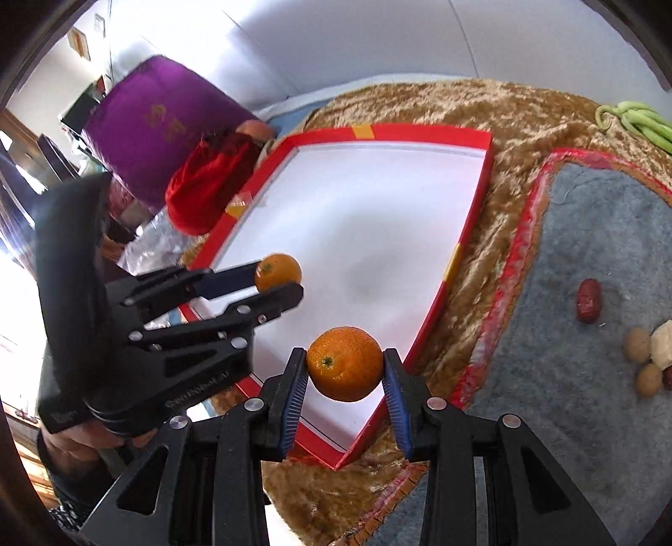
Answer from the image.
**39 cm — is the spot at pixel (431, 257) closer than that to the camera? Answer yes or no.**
yes

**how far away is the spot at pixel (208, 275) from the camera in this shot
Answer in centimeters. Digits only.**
16.1

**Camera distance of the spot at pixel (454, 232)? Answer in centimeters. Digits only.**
16.8

